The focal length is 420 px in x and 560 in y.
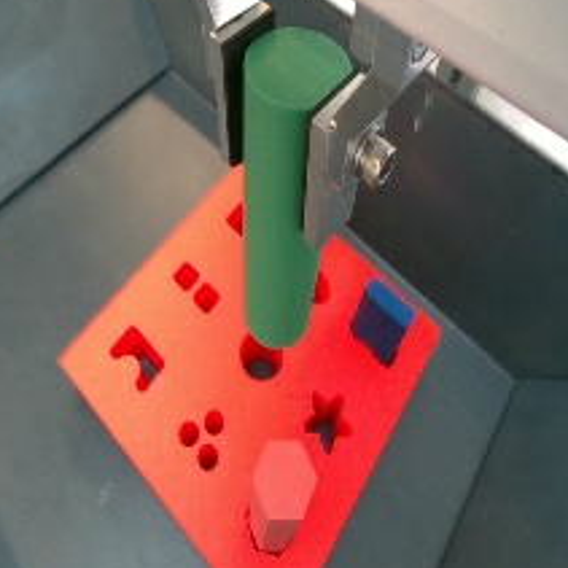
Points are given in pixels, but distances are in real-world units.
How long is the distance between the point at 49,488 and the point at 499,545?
14.03 inches

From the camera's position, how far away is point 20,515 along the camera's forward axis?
13.04 inches

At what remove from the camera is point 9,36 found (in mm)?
433

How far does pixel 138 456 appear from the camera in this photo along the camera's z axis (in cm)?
31.0

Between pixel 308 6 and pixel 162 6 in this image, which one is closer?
pixel 308 6

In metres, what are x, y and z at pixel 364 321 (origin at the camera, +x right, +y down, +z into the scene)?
(0.065, 0.023, 0.345)

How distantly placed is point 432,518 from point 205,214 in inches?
11.13

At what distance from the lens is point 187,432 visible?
1.084 ft

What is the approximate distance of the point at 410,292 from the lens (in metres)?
0.450

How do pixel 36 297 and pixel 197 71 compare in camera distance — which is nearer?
pixel 36 297

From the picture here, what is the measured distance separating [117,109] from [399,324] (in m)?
0.399

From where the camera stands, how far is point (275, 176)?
0.133 m

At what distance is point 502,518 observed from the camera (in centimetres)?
34.0

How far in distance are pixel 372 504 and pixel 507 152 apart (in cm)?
24.2

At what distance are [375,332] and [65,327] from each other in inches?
11.34

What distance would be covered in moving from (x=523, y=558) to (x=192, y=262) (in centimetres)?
30.8

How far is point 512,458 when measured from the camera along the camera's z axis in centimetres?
36.5

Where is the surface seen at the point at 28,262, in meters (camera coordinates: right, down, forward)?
(-0.263, -0.017, 0.418)

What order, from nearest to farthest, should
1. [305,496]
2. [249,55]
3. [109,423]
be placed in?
[249,55], [305,496], [109,423]

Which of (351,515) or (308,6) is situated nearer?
(351,515)

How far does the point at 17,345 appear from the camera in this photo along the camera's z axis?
0.383 metres

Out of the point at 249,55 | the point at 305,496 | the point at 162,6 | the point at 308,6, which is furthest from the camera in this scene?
the point at 162,6

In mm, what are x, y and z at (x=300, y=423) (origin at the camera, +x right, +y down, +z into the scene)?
(12, 81, 331)
